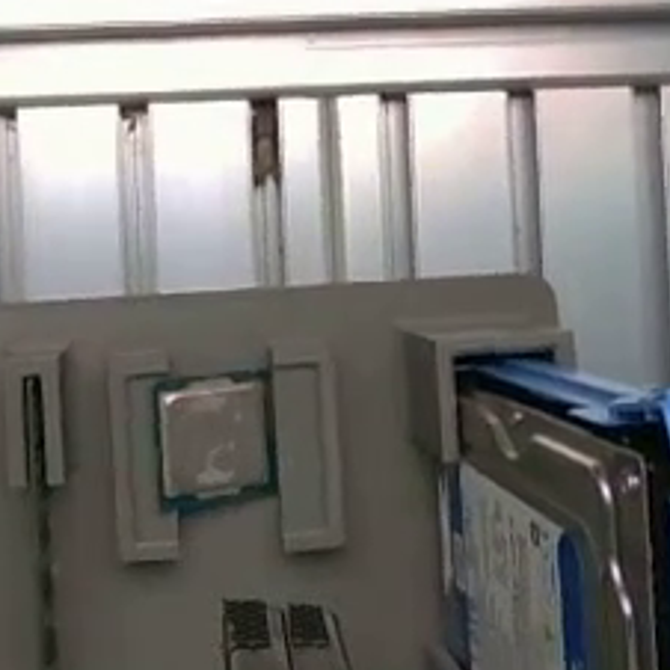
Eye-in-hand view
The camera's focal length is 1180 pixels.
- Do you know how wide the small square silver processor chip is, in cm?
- 3.2 centimetres
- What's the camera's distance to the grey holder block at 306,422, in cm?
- 34.3 centimetres
